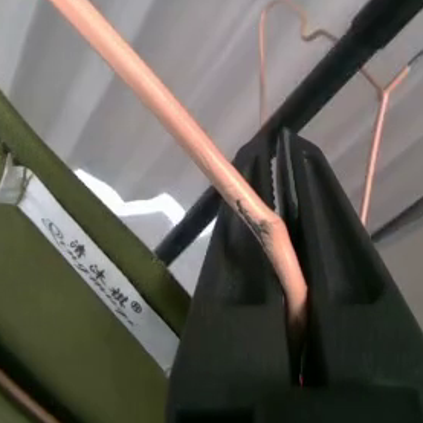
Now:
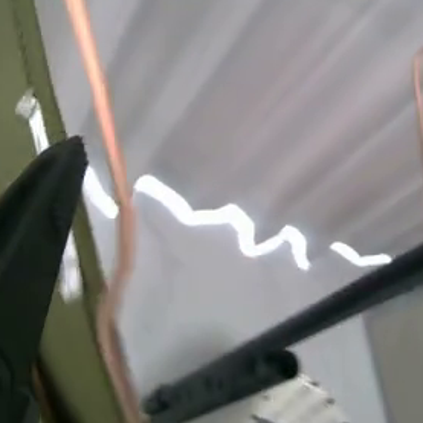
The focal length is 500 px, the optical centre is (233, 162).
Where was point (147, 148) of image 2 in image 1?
[71, 142]
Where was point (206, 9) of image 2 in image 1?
[110, 0]
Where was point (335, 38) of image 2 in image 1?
[234, 22]
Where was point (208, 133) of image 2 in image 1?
[129, 122]
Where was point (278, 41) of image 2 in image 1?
[182, 28]
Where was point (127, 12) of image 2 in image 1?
[34, 7]
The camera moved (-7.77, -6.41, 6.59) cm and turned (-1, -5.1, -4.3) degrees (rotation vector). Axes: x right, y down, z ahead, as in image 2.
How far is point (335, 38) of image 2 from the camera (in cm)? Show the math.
Same point in image 1: (234, 22)
Lens distortion: small
Corrected for the turn = (234, 22) rotated by (1, 5.1, 4.3) degrees = (290, 14)
Parallax in x = 290 - 335 = -45 px
Pixels from centre = 290 - 233 = 57 px
Depth = (focal length · move right - pixels from centre · move ahead) / parallax = (500 · (-7.77) - 57 · 6.59) / (-45) = (-3885 - 375.63) / (-45) = -4260.63 / (-45) = 94.7 cm
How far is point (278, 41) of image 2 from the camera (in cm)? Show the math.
Same point in image 1: (182, 28)
Lens distortion: small
Corrected for the turn = (182, 28) rotated by (1, 5.1, 4.3) degrees = (237, 17)
Parallax in x = 237 - 278 = -41 px
Pixels from centre = 237 - 233 = 4 px
Depth = (focal length · move right - pixels from centre · move ahead) / parallax = (500 · (-7.77) - 4 · 6.59) / (-41) = (-3885 - 26.36) / (-41) = -3911.36 / (-41) = 95.4 cm
